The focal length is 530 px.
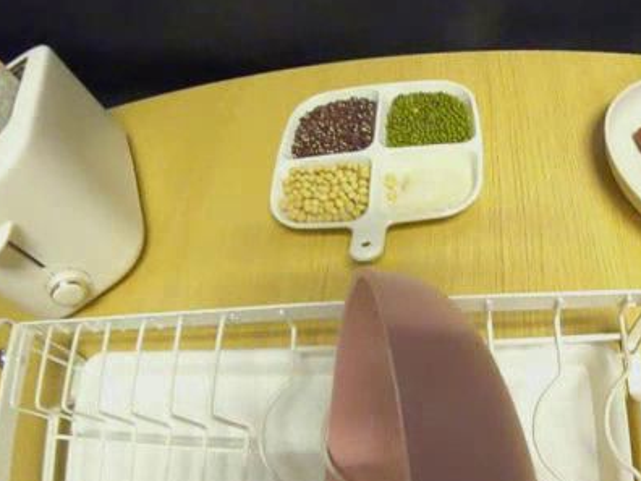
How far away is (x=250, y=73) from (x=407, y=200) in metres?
0.310

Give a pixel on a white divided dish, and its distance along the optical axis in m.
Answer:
[379, 157], 0.388 m

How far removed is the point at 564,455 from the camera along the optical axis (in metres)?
0.233

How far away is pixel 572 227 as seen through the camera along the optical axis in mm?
323

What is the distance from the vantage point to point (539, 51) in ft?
1.606

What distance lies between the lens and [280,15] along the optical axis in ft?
1.631

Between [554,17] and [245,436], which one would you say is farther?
[554,17]

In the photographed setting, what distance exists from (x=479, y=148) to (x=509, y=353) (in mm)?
174

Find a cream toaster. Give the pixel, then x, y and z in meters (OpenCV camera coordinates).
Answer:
[36, 190], at (-0.183, -0.044, 0.303)

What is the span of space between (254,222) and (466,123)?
0.589ft

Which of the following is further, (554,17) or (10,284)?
(554,17)

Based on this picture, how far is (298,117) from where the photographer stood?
1.464ft

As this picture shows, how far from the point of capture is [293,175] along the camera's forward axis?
1.335 ft

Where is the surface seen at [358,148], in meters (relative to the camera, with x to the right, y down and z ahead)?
(0.026, -0.080, 0.399)

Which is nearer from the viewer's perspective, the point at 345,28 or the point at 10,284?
the point at 10,284

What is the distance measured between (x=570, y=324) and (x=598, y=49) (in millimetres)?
380

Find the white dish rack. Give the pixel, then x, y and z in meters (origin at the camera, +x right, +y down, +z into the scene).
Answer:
(125, 457), at (-0.140, 0.154, 0.313)

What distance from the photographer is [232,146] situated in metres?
0.462

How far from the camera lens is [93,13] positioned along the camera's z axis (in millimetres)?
485

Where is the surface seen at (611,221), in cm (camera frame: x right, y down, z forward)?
(19.1, -2.1, 31.8)
